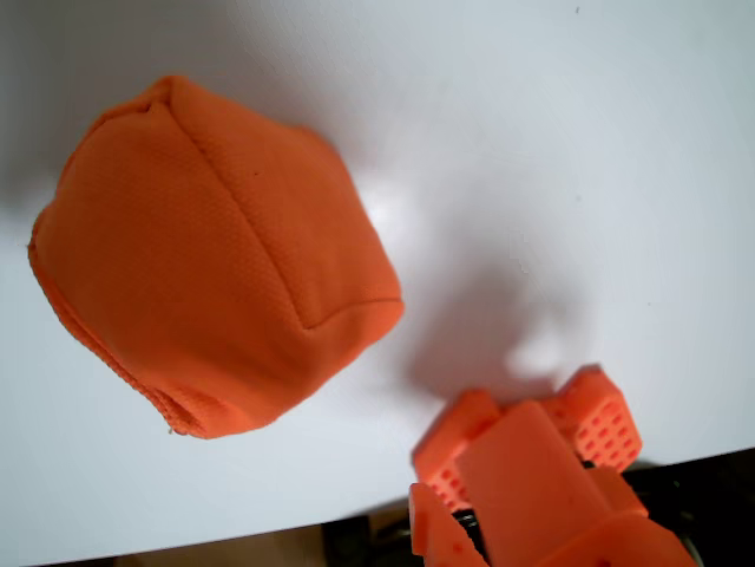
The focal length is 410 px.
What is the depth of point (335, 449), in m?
0.180
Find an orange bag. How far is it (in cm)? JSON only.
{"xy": [205, 248], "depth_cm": 7.2}
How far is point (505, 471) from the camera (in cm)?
14.4
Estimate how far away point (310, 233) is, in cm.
8.3
